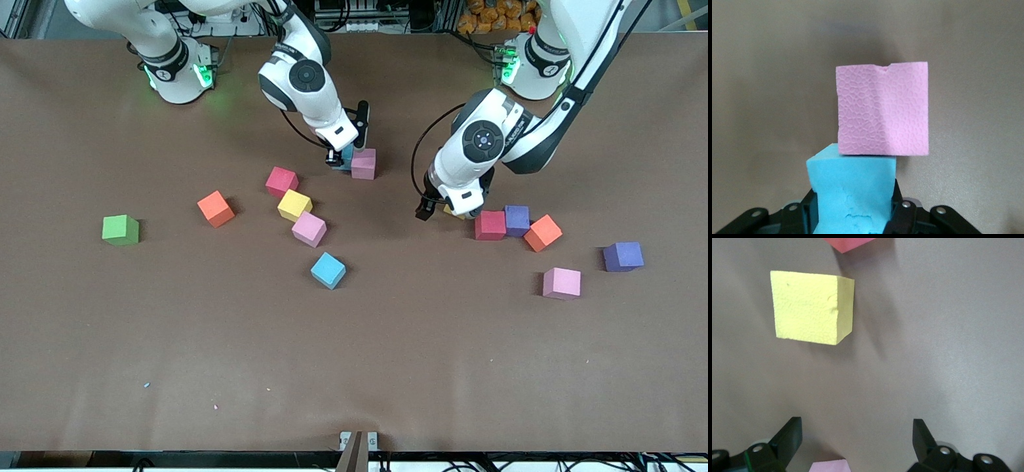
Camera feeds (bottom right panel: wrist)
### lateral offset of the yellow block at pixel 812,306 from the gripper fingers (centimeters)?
Left by 3.9 cm.

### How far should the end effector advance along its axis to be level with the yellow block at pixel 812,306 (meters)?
0.006 m.

